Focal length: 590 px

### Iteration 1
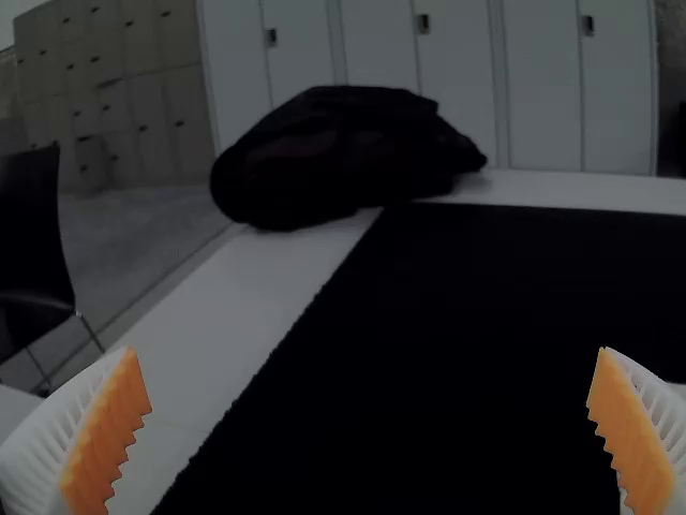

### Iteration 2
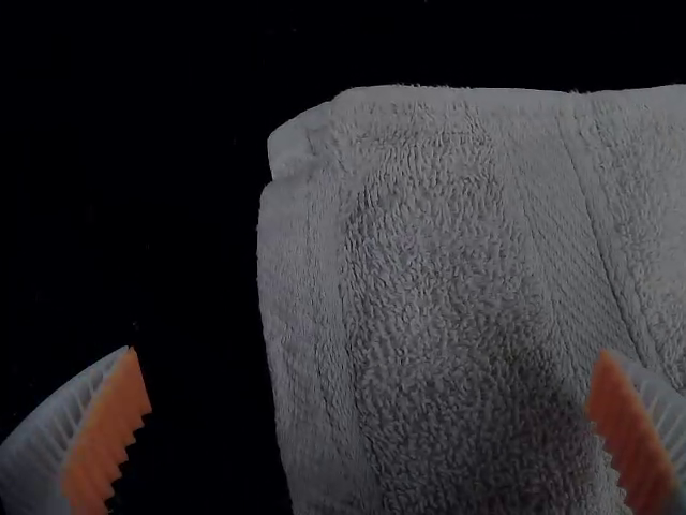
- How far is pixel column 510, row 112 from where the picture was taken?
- about 0.15m
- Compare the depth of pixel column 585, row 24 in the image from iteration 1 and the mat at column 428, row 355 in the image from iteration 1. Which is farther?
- pixel column 585, row 24 in the image from iteration 1
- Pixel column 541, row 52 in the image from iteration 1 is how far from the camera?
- about 3.09m
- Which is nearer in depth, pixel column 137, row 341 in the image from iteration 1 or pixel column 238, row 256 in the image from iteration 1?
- pixel column 137, row 341 in the image from iteration 1
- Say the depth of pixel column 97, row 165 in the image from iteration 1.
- about 4.26m
